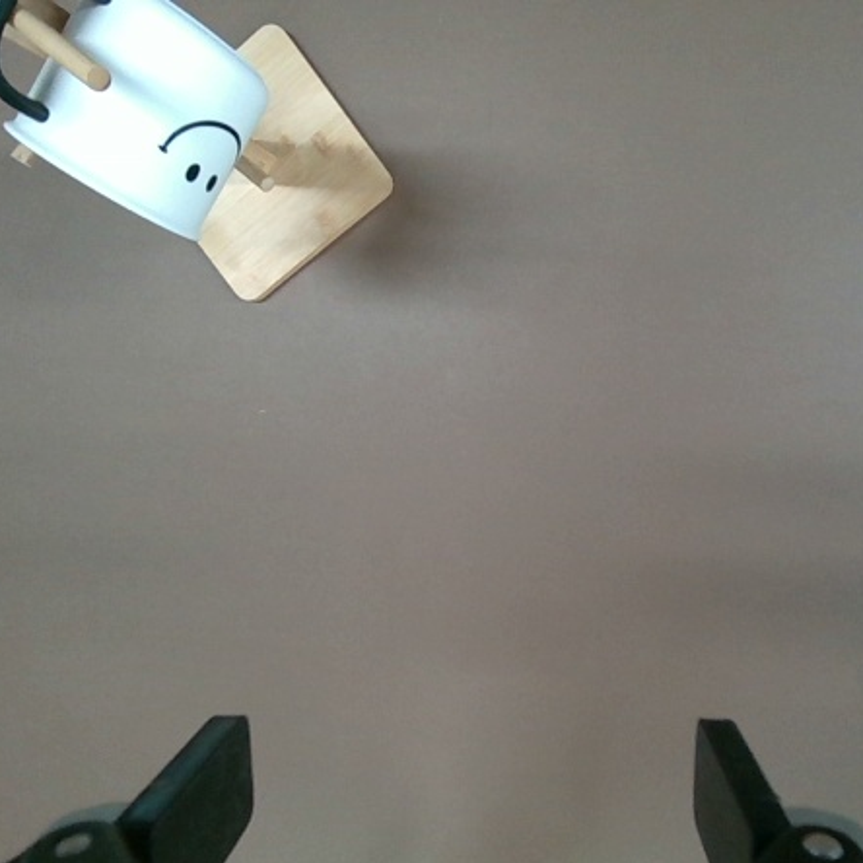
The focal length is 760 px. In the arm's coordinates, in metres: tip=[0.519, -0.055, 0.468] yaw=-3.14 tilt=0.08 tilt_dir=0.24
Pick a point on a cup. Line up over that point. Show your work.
Cup: at (142, 107)
Where the gripper would land: (554, 488)
Offset right in the image ~ -0.171 m
Offset up in the image ~ 0.210 m
Image right, in the arm's axes = (cos(yaw), sin(yaw)) = (cos(-3.14), sin(-3.14)) = (-1.000, -0.002)
Image up, in the arm's axes = (-sin(yaw), cos(yaw)) = (0.002, -1.000)
Move = offset right * image right + offset up * image up = -0.171 * (-1.000, -0.002) + 0.210 * (0.002, -1.000) = (0.171, -0.210) m
Goal = tip + move = (0.519, -0.055) + (0.171, -0.210) = (0.690, -0.265) m
Length of the move = sqrt(0.171**2 + (-0.210)**2) = 0.271 m
Already lined up (within 0.02 m)? 0.271 >= 0.02, so no
